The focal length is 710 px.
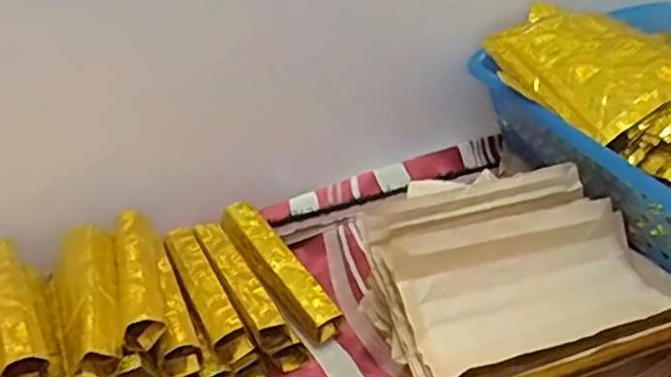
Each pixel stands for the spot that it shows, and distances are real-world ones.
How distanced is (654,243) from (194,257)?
1.011ft

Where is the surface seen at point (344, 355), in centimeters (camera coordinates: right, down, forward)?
(0.7, 10.6, 44.8)

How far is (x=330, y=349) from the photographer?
457 mm

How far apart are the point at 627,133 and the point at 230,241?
0.295 metres

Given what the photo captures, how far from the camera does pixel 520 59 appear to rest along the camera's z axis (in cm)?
56.4

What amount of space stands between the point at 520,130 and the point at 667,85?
119 millimetres

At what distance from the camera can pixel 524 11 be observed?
0.612 m

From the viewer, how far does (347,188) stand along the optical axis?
58.0 centimetres

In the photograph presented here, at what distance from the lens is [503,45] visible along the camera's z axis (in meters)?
0.583

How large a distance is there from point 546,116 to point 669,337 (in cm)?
20.0

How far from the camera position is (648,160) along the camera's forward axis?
18.98 inches

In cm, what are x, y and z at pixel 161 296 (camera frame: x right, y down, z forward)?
(-10.4, 6.8, 45.4)

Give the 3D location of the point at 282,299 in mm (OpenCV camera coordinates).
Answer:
(-34, 76, 484)

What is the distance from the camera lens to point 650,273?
0.422 metres

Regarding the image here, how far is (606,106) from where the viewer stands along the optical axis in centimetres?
49.9

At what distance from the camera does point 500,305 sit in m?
0.410
